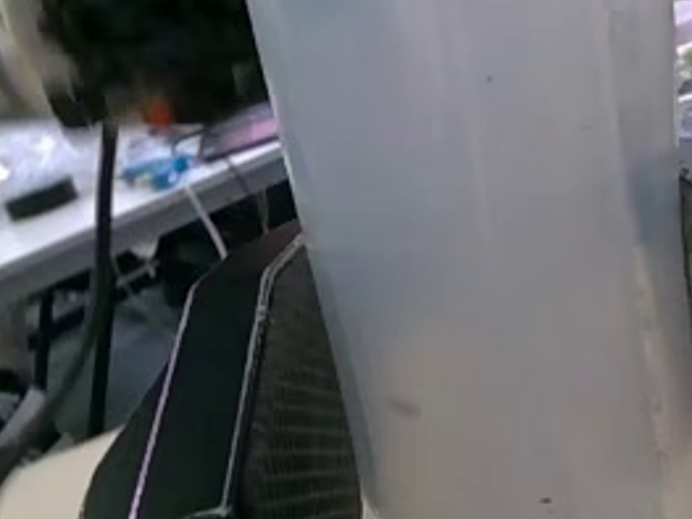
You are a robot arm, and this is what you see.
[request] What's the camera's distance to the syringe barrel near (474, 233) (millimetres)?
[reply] ~79 millimetres
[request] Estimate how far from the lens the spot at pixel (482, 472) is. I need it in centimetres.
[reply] ~8.8 centimetres
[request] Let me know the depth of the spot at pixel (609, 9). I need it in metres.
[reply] ~0.075 metres
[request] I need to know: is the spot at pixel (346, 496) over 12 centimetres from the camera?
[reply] no
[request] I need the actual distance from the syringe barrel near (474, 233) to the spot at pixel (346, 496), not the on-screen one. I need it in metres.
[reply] ~0.024 metres
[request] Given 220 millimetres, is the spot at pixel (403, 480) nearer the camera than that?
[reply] yes
